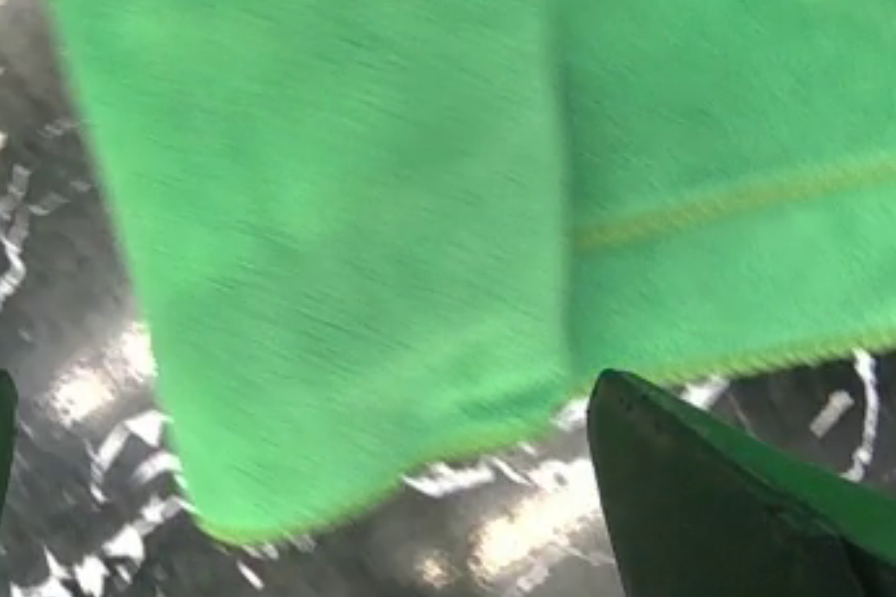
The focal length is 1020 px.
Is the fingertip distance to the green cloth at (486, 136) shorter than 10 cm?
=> yes
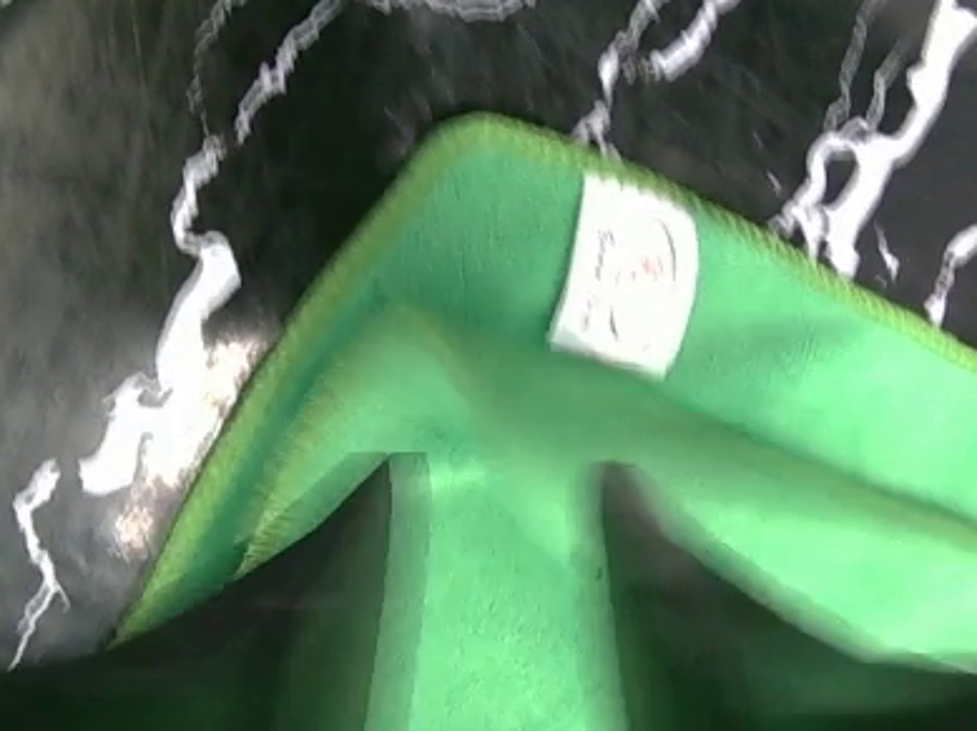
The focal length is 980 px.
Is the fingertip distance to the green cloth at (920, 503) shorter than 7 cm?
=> no
